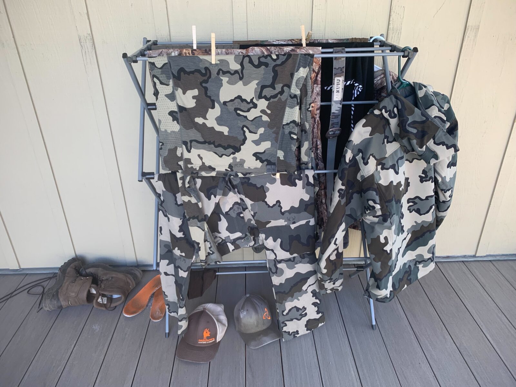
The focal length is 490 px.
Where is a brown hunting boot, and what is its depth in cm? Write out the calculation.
Pixel: (111, 283)
Edges: (80, 273), (136, 283)
Size in pixels = sqrt((136 - 80)**2 + (283 - 273)**2) = 57 px
Real size ~ 25.4 cm
Depth = focal length * real size / size in pixels = 490 * 25.4 / 57 = 218.4 cm
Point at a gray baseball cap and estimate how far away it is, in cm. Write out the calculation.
Pixel: (255, 321)
Edges: (244, 295), (264, 344)
Size in pixels = sqrt((264 - 244)**2 + (344 - 295)**2) = 53 px
Real size ~ 21.0 cm
Depth = focal length * real size / size in pixels = 490 * 21.0 / 53 = 194.2 cm
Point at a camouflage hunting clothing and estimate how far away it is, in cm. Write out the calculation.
Pixel: (394, 189)
Edges: (367, 294), (424, 85)
Size in pixels = sqrt((424 - 367)**2 + (294 - 85)**2) = 217 px
Real size ~ 74.3 cm
Depth = focal length * real size / size in pixels = 490 * 74.3 / 217 = 167.8 cm
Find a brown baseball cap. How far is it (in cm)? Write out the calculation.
Pixel: (203, 334)
Edges: (189, 361), (219, 304)
Size in pixels = sqrt((219 - 189)**2 + (361 - 304)**2) = 64 px
Real size ~ 25.2 cm
Depth = focal length * real size / size in pixels = 490 * 25.2 / 64 = 192.9 cm
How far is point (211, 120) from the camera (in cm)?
162.8
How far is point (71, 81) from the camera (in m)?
1.939
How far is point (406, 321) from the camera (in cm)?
200.9
